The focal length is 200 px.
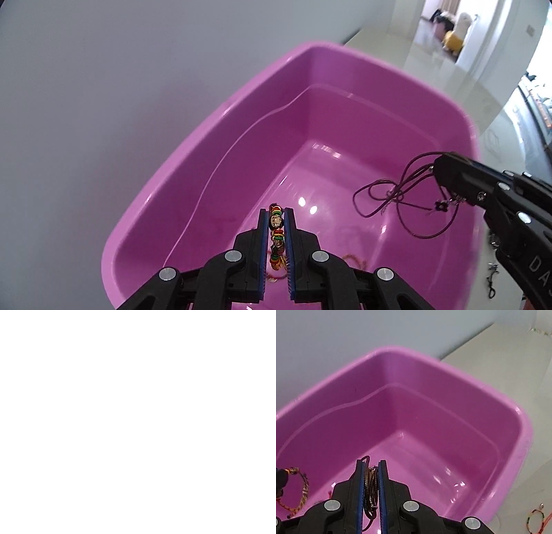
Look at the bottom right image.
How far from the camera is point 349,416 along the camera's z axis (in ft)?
0.982

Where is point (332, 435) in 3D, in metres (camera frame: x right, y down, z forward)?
(-0.126, 0.021, 0.291)

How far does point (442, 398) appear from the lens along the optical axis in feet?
0.903

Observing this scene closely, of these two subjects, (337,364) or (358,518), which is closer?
(358,518)

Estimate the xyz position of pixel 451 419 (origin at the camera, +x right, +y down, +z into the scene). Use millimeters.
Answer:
(54, -4, 286)

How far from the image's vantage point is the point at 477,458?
285mm

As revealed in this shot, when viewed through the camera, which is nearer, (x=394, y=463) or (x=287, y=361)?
(x=287, y=361)

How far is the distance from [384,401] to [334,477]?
0.171m

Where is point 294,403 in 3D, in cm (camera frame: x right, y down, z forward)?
(-15.3, -2.5, 22.2)

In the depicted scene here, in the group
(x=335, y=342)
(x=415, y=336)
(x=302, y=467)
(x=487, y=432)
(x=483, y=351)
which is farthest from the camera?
(x=483, y=351)

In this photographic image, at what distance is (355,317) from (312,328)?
3.44 inches

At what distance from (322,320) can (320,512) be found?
320 millimetres

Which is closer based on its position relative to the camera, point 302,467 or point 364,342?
point 302,467

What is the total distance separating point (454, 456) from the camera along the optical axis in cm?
32.9

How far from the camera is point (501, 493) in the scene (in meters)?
0.148

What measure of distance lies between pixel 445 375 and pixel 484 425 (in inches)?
3.17

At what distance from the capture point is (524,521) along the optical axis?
11.22 inches

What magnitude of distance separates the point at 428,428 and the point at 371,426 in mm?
100

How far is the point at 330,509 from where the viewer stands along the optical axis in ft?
0.222

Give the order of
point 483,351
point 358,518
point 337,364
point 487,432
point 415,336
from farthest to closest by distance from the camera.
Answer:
point 483,351 → point 415,336 → point 337,364 → point 487,432 → point 358,518

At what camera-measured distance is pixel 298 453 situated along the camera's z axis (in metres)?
0.253

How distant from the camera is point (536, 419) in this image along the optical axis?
423 millimetres

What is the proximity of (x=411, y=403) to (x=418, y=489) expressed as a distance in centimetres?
15.0
